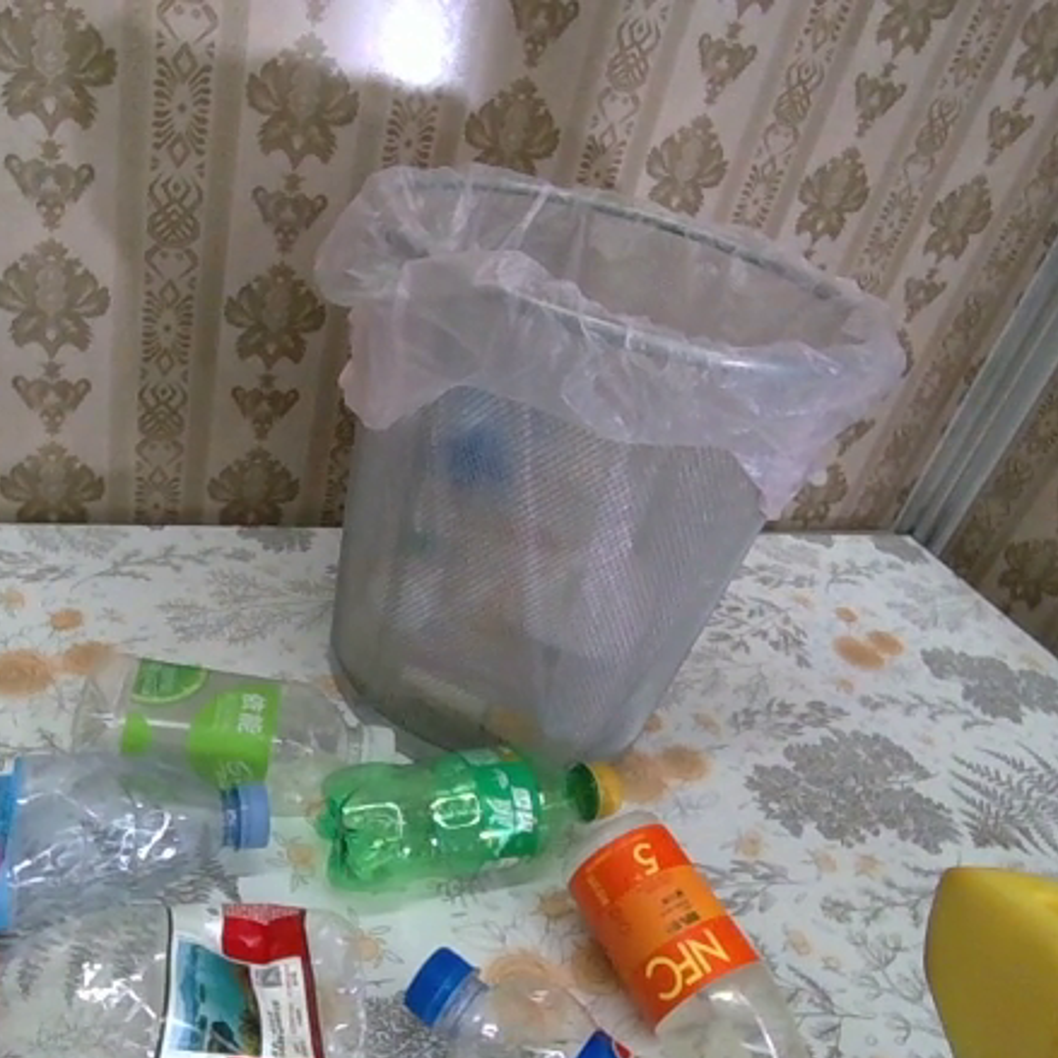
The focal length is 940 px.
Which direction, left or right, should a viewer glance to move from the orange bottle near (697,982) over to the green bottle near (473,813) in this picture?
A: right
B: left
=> B
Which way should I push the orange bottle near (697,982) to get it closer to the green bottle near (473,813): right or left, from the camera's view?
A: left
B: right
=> A
